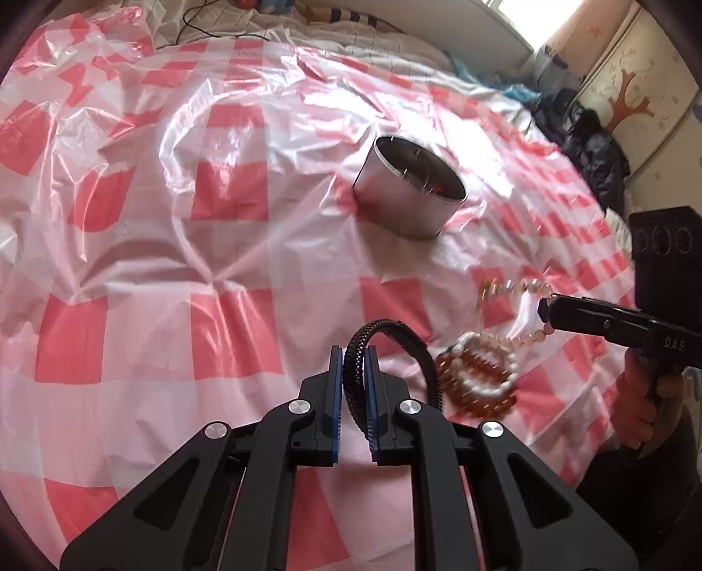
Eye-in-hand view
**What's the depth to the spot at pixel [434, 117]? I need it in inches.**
16.6 inches

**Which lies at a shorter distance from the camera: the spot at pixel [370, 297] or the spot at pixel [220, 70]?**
the spot at pixel [370, 297]

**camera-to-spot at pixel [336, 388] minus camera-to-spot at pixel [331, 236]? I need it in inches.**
-4.2 inches

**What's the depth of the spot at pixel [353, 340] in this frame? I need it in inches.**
5.0 inches

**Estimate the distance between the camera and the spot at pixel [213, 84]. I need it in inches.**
8.8 inches

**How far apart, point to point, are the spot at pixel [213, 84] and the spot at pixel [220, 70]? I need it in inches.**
3.6 inches

